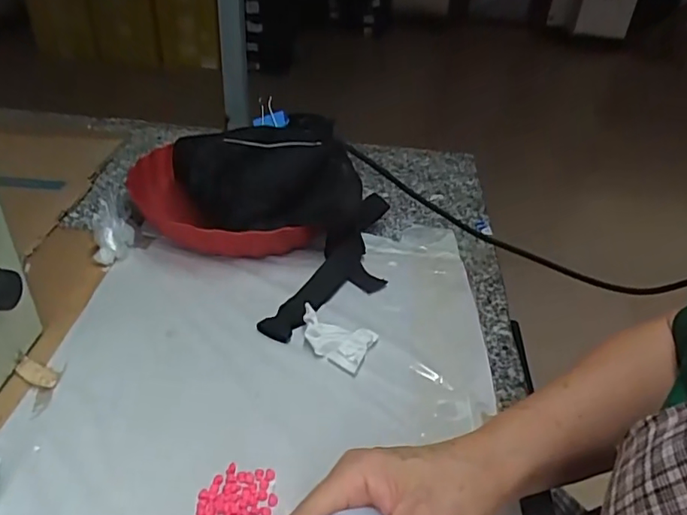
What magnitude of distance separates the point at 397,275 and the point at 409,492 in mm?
303

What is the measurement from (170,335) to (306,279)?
138 mm

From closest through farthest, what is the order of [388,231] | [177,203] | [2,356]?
1. [2,356]
2. [177,203]
3. [388,231]

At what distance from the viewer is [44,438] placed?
1.216 feet

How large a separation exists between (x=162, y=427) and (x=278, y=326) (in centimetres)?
12.4

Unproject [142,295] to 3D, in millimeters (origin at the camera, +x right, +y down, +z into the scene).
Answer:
(-190, 36, 501)

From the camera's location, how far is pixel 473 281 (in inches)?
22.38

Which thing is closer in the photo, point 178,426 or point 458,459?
point 458,459

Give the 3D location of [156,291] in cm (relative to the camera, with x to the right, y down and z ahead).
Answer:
(-17.9, 3.3, 50.8)

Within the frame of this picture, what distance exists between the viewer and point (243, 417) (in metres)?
0.396

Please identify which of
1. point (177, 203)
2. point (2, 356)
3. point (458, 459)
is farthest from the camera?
point (177, 203)

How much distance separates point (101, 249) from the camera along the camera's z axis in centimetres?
53.5

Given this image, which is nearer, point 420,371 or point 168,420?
point 168,420

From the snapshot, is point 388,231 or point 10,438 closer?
point 10,438

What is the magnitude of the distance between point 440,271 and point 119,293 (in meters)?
0.323

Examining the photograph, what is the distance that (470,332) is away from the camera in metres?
0.488

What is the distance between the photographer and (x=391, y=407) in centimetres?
41.3

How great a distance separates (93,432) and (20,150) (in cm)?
52.9

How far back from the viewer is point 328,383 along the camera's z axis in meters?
0.425

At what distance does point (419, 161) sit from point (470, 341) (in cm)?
42.9

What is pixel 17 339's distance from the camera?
1.371ft

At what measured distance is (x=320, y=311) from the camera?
0.480m

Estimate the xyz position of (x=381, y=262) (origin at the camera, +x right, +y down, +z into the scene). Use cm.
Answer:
(4.1, 0.5, 56.9)
